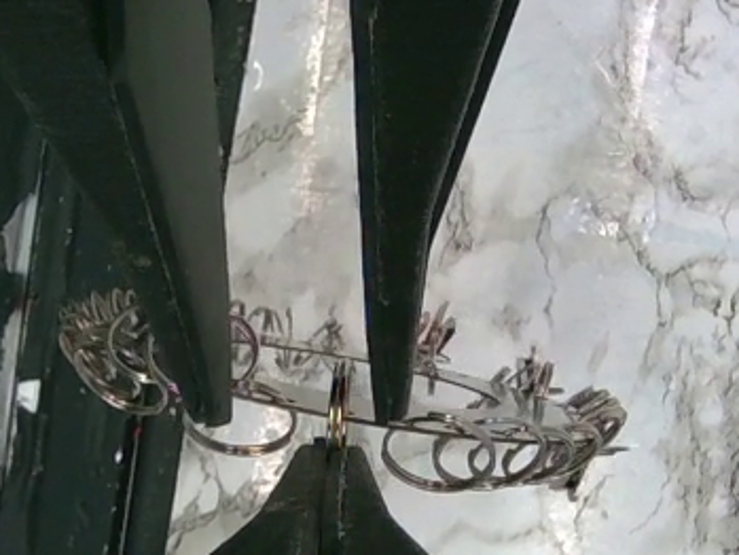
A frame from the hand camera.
<question>What's the range from the camera to the spot at pixel column 159, row 310? Measure in cm. Digits only.</question>
<answer>11.8</answer>
<question>Which one is more in the foreground, the spot at pixel column 125, row 532 or the spot at pixel column 405, row 263?</question>
<answer>spot at pixel column 405, row 263</answer>
<question>Report the depth value at the spot at pixel column 699, row 22. Measure in cm. Digits only.</question>
<answer>36.6</answer>
<question>depth from camera for the spot at pixel column 176, row 424
Measure in cm. Digits only.</question>
<answer>39.2</answer>
<question>What's the distance from my viewpoint to the spot at pixel column 524, row 70? Measure in cm. Digits only.</question>
<answer>37.6</answer>
<question>How far away from the viewer does the spot at pixel column 282, row 280 sit? Measure in cm. Digits only.</question>
<answer>39.0</answer>
